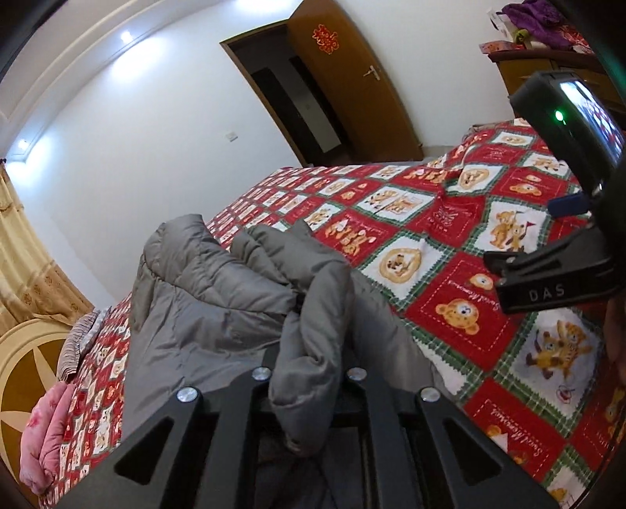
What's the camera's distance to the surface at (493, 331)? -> The depth is 5.5 inches.
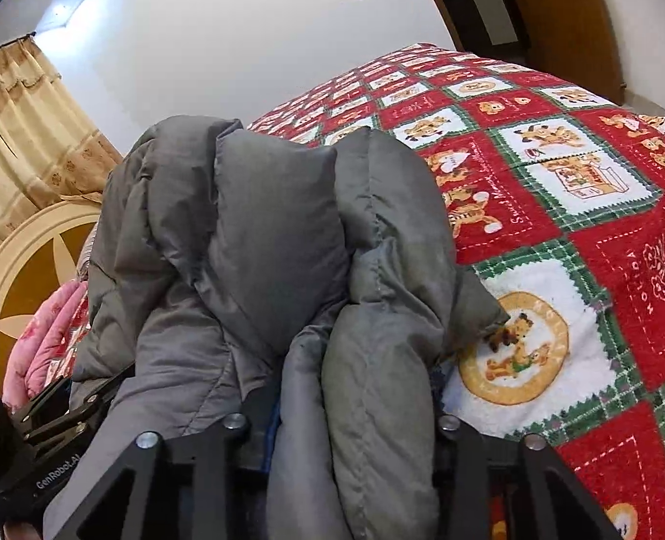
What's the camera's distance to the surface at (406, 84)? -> The depth is 17.9 inches.
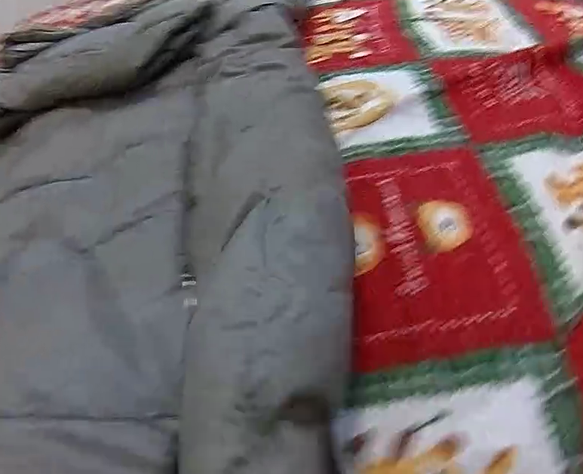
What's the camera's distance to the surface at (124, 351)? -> The depth is 5.0 inches.
